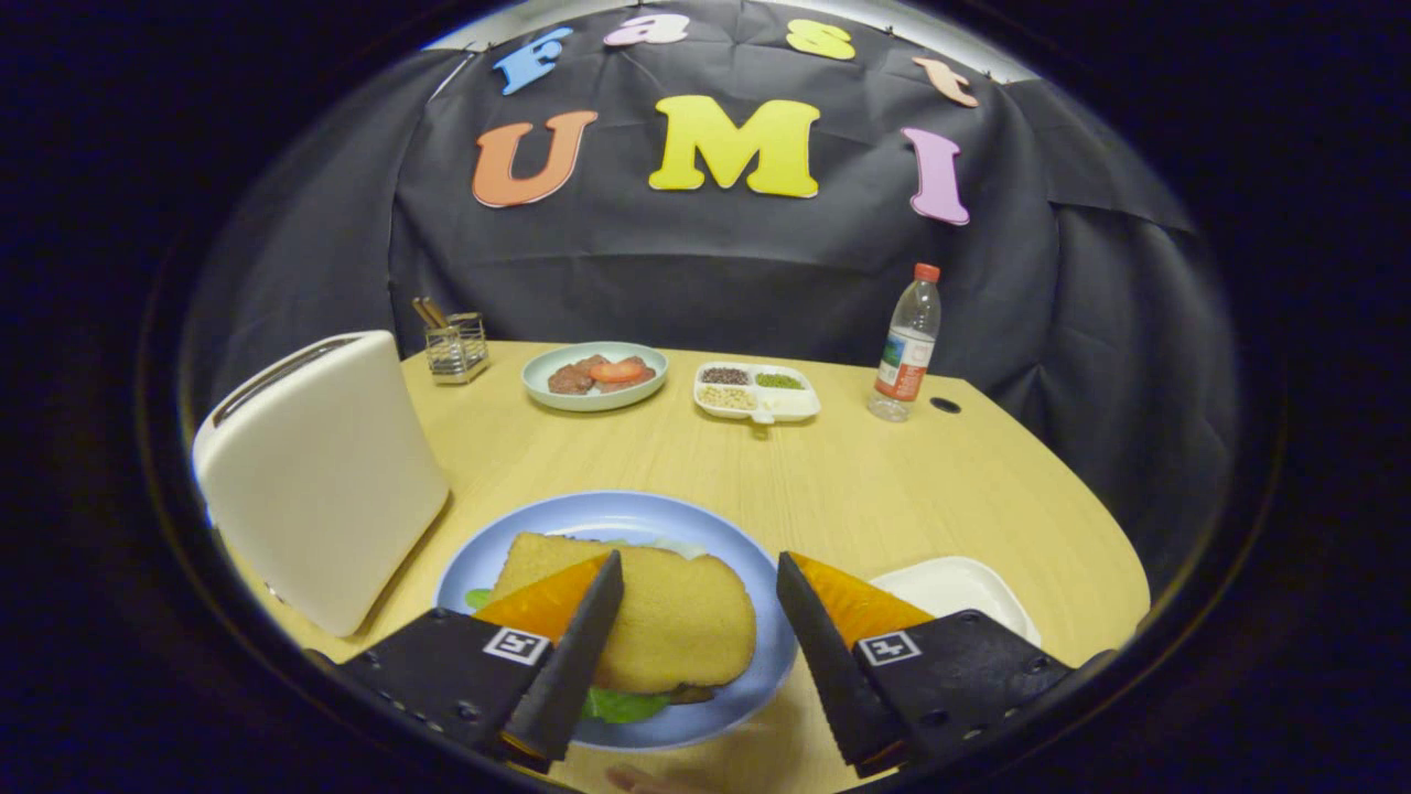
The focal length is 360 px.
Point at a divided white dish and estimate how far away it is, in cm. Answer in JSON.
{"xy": [794, 407], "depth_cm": 42.6}
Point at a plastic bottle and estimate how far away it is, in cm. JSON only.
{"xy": [907, 341], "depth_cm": 38.6}
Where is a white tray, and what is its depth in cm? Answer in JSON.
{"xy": [960, 583], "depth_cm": 17.1}
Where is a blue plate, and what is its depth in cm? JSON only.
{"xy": [617, 518], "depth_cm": 22.5}
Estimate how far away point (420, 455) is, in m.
0.187
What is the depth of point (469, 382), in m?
0.457
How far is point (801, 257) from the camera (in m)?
0.655
